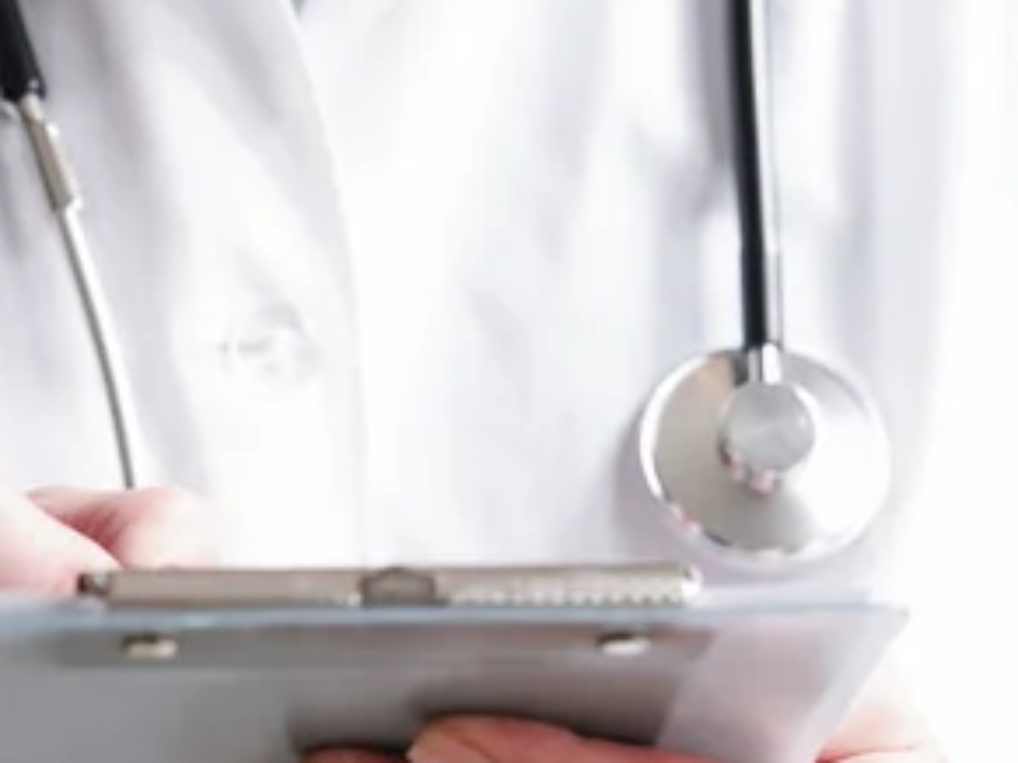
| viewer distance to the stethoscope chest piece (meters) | 0.773 |
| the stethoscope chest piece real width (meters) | 0.045 |
